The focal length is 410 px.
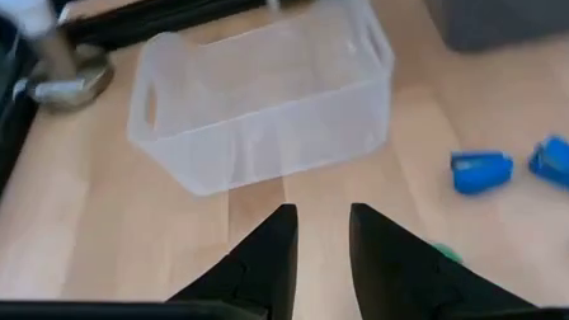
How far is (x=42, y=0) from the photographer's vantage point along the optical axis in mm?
410

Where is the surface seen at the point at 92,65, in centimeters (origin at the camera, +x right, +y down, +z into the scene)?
(-22.8, -11.2, 48.2)

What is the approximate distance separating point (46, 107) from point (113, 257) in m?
0.251

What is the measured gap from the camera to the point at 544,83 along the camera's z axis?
0.329m

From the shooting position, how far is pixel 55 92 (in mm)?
460

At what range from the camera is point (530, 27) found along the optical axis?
34.4cm

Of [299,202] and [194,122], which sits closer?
[299,202]

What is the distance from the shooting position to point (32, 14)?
16.14 inches

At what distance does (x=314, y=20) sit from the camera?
45.9 centimetres

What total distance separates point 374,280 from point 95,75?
472 millimetres

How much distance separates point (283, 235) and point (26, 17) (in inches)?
17.65

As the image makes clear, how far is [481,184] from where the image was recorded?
27.9 cm

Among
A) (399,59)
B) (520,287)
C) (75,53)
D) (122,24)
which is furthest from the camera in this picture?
(122,24)

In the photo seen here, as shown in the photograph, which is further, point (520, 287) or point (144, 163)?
point (144, 163)

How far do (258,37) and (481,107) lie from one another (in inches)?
9.95

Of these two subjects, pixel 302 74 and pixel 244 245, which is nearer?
pixel 244 245

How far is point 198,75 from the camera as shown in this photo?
0.452 metres

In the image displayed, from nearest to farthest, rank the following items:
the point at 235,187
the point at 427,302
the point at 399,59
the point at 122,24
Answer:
the point at 427,302 < the point at 235,187 < the point at 399,59 < the point at 122,24

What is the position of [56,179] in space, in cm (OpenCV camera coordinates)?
(-22.7, 1.9, 40.6)

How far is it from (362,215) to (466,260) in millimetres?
196

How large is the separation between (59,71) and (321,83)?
30.3 centimetres

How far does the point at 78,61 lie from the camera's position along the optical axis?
1.556 ft

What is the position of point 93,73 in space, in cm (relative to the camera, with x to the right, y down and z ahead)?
(-22.3, -10.2, 47.4)
